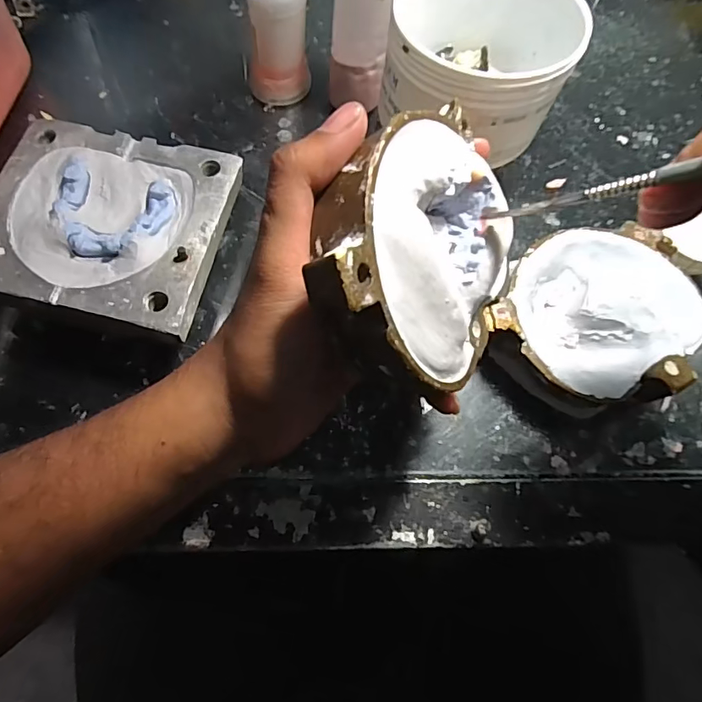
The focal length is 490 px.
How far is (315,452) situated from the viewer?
0.837 feet

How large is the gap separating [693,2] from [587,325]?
361mm

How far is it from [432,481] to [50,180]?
0.866 feet

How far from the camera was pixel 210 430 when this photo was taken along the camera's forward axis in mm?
176

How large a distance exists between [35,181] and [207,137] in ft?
0.388

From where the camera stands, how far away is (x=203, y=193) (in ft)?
0.847

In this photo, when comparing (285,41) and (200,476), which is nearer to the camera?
(200,476)

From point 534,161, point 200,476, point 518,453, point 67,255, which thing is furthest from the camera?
point 534,161

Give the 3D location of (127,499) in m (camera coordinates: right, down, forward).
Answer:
(-0.083, 0.055, 0.173)

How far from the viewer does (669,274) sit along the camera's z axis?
0.288 meters

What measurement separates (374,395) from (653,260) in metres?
0.175

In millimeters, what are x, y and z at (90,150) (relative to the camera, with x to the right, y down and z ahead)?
(-147, -113, 258)

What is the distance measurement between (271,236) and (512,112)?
0.149 m

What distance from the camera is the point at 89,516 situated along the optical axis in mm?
168

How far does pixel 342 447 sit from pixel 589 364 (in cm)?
13.3

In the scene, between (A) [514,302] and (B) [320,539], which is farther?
(A) [514,302]

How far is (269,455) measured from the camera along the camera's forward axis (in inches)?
8.08

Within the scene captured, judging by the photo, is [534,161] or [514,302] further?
[534,161]

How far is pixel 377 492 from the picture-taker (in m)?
0.252

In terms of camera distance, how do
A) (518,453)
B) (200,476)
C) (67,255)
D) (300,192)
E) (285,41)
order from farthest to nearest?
(285,41)
(518,453)
(67,255)
(200,476)
(300,192)

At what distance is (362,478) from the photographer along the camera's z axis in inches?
9.98

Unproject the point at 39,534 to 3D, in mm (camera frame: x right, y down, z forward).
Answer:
(-113, 66, 165)

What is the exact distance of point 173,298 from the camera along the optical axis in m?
0.232
